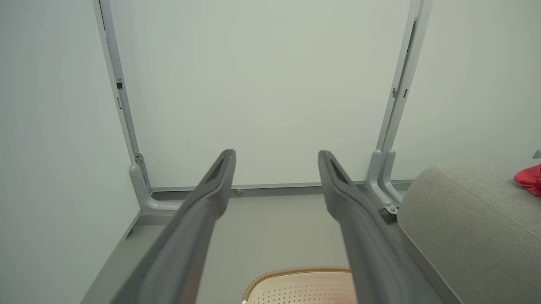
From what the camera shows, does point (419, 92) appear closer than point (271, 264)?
No

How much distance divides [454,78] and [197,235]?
3.553 feet

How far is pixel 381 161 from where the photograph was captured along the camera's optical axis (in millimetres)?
903

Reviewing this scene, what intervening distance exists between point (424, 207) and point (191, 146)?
76.9cm

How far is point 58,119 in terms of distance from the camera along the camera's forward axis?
38.8cm

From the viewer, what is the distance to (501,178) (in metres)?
0.466

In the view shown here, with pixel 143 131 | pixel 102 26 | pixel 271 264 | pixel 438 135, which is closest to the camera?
pixel 102 26

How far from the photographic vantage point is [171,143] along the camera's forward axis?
30.01 inches

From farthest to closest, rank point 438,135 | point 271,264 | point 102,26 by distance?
point 438,135
point 271,264
point 102,26

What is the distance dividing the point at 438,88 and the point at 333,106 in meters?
0.433

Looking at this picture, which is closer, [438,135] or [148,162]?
[148,162]

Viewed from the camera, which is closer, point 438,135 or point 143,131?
point 143,131

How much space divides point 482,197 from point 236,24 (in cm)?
78.5

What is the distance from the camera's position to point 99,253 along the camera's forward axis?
0.500m

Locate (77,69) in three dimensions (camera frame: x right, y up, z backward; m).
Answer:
(-0.421, 0.167, -0.430)

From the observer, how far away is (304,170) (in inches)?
34.65

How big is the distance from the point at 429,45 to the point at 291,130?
58.7 centimetres

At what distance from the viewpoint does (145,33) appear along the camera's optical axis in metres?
0.610

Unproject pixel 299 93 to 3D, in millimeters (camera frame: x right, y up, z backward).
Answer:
(105, 189, -747)

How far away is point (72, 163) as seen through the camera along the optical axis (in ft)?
1.390

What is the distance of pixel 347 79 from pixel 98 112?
76.7cm

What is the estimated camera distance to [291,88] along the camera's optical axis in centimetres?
73.6

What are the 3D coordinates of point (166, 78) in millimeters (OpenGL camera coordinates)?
(-341, 222, -670)
